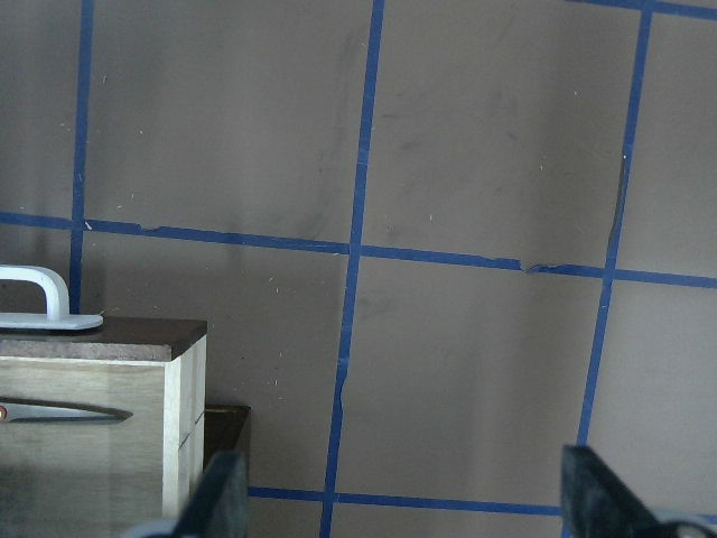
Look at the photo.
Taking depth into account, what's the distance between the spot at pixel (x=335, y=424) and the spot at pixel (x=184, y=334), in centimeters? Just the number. 20.5
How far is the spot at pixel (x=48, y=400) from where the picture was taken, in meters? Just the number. 0.347
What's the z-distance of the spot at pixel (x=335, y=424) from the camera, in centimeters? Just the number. 48.9
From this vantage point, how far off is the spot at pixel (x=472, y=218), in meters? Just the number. 0.470
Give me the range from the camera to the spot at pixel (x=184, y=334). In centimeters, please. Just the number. 33.6
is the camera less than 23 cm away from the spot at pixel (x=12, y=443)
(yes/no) no
